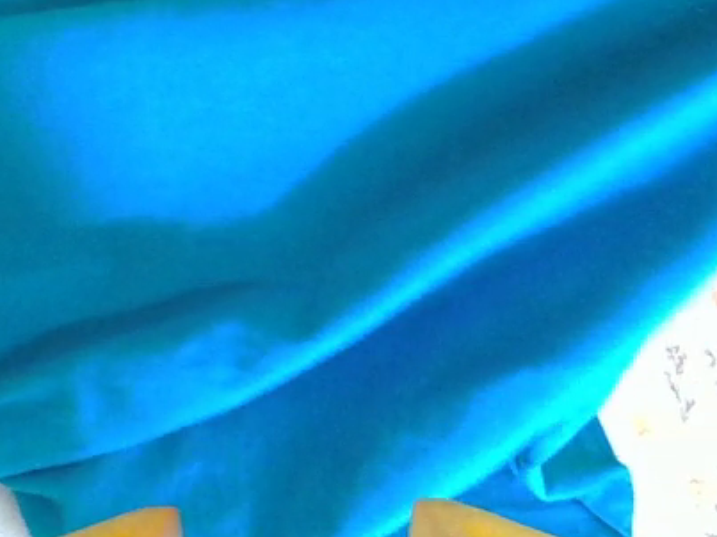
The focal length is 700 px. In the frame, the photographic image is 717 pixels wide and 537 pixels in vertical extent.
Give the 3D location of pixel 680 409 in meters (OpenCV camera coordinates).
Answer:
(0.184, 0.082, 0.417)

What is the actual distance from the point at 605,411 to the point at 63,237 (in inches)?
11.92

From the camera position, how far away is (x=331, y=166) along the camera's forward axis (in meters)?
0.195

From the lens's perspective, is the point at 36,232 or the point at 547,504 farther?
the point at 547,504

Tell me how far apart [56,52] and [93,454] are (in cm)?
12.0

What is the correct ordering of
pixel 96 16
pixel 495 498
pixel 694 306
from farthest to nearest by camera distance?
pixel 694 306 → pixel 495 498 → pixel 96 16

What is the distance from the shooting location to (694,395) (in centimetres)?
42.8

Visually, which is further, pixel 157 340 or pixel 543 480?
pixel 543 480

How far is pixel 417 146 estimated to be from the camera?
0.188m

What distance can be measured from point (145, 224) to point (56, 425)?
0.068 metres

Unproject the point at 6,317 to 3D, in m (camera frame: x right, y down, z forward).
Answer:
(-0.109, 0.015, 0.204)

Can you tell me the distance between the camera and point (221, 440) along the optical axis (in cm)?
22.2

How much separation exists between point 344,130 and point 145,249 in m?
0.071

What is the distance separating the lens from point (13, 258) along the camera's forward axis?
0.206 m

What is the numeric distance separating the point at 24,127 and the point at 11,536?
0.143 m

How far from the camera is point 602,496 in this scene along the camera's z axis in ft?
1.138

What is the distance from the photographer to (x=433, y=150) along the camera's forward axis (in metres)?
0.186

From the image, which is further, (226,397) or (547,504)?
(547,504)

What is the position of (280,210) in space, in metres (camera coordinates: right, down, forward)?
(-0.023, -0.017, 0.202)

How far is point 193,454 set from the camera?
0.221 m

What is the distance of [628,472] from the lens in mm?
351

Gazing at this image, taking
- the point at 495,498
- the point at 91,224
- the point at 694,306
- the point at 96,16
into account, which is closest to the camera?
the point at 96,16

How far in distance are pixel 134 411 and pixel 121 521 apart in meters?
0.124
